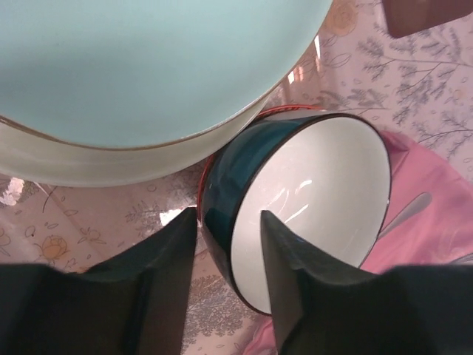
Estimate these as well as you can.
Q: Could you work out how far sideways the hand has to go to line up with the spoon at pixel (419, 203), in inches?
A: Right by 7 inches.
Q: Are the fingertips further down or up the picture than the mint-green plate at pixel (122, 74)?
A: Down.
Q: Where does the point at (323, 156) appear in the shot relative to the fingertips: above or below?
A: Above.
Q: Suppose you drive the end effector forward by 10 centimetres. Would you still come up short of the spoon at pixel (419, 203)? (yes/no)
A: No.
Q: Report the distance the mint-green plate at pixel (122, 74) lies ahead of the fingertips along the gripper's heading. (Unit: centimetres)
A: 3 centimetres.
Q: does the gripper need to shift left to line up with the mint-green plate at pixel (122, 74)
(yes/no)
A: Yes.
